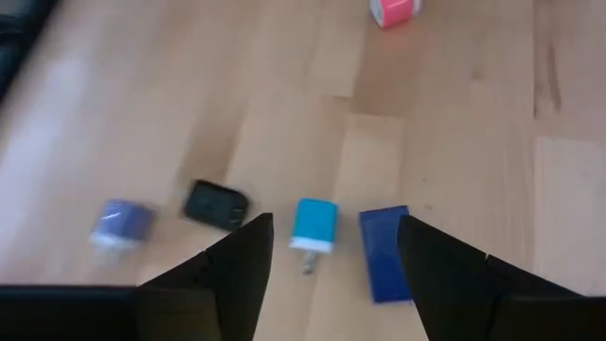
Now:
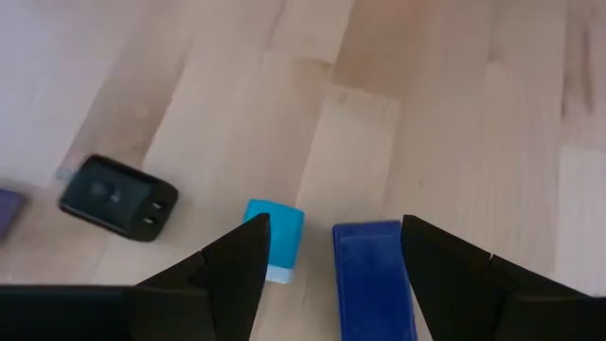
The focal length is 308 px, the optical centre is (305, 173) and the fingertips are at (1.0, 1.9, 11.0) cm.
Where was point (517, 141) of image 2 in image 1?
[498, 139]
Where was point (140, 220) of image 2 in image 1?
[228, 221]
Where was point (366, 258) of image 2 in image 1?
[384, 234]
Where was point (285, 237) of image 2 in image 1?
[324, 222]
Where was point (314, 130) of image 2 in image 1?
[341, 147]
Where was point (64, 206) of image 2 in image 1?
[182, 216]
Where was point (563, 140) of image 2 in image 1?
[537, 134]
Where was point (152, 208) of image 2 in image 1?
[235, 212]
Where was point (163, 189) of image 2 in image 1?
[240, 199]
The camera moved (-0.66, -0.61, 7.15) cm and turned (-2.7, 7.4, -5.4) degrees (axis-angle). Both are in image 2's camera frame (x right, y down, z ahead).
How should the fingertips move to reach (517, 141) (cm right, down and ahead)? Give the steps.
Match in image 1: (498, 139)
Lens distortion: small
Corrected for the turn = (498, 139) rotated by (2.7, -7.4, 5.4) degrees = (450, 142)
Disparity in x = 450 − 517 = -67 px
Pixels from centre = 450 − 305 = 145 px
Depth = (focal length × move right − pixels from centre × move ahead) ÷ disparity = (308 × (-0.66) − 145 × 7.15) ÷ (-67) = (-203.28 − 1036.75) ÷ (-67) = -1240.03 ÷ (-67) = 18.5 cm
Right of the camera ≈ 12.9 cm
Down from the camera ≈ -2.0 cm
Offset = (right, down, depth) − fingertips = (12.9, -2.0, 18.5) − (1.0, 1.9, 11.0) = (11.9, -3.9, 7.5) cm
Would the fingertips close on that exact spot? no
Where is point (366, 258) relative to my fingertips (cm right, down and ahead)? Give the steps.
Match in image 1: (384, 234)
Lens distortion: small
Corrected for the turn = (384, 234) rotated by (2.7, -7.4, 5.4) degrees = (337, 223)
Disparity in y = 223 − 258 = -35 px
Pixels from centre = 223 − 173 = 50 px
Depth = (focal length × move down − pixels from centre × move ahead) ÷ disparity = (308 × (-0.61) − 50 × 7.15) ÷ (-35) = (-187.88 − 357.5) ÷ (-35) = -545.38 ÷ (-35) = 15.6 cm
Right of the camera = (x − centre x) × depth ÷ focal length = (366 − 305) × 15.6 ÷ 308 = 3.1 cm
Down from the camera = (y − centre y) × depth ÷ focal length = (258 − 173) × 15.6 ÷ 308 = 4.3 cm
Offset = (right, down, depth) − fingertips = (3.1, 4.3, 15.6) − (1.0, 1.9, 11.0) = (2.1, 2.4, 4.6) cm
Would the fingertips close on that exact spot? no
